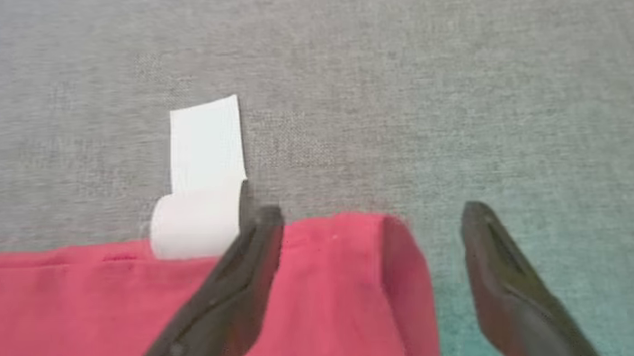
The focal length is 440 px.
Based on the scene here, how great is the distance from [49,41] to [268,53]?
3.91 inches

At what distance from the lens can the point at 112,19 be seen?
0.640ft

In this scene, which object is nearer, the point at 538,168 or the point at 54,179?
the point at 538,168

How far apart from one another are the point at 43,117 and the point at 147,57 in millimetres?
45

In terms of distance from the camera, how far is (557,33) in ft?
0.488

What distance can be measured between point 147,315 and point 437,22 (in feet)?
0.452

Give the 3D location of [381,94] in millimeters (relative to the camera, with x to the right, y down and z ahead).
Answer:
(23, -29, 152)

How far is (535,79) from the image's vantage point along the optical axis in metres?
0.143

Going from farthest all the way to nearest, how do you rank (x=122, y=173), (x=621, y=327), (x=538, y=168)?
(x=122, y=173) → (x=538, y=168) → (x=621, y=327)

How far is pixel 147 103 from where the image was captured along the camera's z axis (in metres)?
0.171

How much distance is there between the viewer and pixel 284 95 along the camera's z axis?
0.524ft

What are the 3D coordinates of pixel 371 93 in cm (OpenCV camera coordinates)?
(1.9, -2.9, 15.3)

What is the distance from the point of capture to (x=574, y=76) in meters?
0.141

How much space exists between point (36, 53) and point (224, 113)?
0.314ft

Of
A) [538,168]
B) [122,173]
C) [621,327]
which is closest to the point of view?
[621,327]

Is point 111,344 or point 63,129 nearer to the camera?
point 111,344

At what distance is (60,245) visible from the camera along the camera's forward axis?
0.155 meters

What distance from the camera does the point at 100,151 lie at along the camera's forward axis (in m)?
0.167

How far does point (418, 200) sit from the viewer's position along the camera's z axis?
0.135m

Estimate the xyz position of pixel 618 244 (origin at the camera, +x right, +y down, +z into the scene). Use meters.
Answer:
(0.087, 0.019, 0.118)

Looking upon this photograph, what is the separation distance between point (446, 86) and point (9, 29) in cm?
19.3

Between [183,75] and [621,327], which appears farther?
[183,75]

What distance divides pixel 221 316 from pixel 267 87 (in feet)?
0.333
